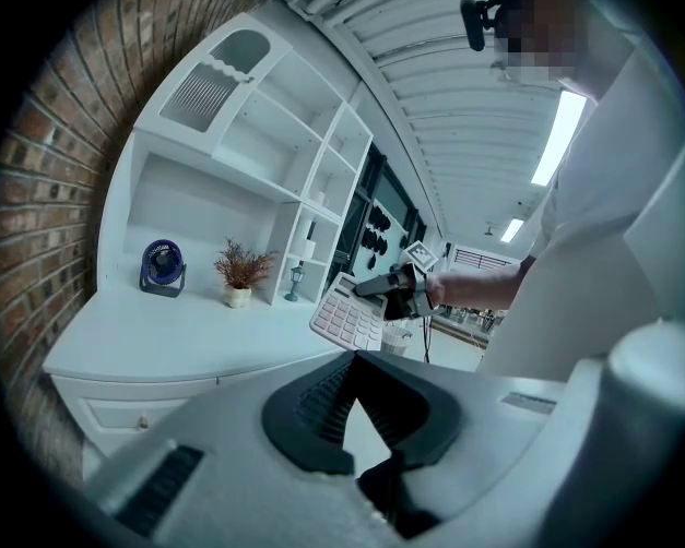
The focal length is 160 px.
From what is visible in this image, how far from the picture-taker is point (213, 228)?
0.675 metres

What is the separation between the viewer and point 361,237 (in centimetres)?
203.1

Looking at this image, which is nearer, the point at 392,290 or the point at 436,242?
the point at 392,290

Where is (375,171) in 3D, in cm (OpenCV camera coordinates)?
(42.8, -136.3, 196.2)

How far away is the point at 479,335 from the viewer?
3409 millimetres

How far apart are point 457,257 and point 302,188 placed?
21.837 ft

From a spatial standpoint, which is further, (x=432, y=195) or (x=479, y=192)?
(x=432, y=195)

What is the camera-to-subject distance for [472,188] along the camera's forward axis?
7.007ft

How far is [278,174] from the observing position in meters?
0.797

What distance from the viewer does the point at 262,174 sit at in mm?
739

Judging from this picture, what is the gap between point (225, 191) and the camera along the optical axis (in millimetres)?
662

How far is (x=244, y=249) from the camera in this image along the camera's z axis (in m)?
0.820

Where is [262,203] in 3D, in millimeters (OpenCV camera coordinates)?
(-439, -387, 819)

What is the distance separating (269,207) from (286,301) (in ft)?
1.754

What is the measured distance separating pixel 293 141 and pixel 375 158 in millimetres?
1687

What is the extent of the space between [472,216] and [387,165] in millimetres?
2377

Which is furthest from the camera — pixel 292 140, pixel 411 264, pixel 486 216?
pixel 486 216

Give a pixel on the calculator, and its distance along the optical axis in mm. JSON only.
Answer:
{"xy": [346, 314], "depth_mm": 274}
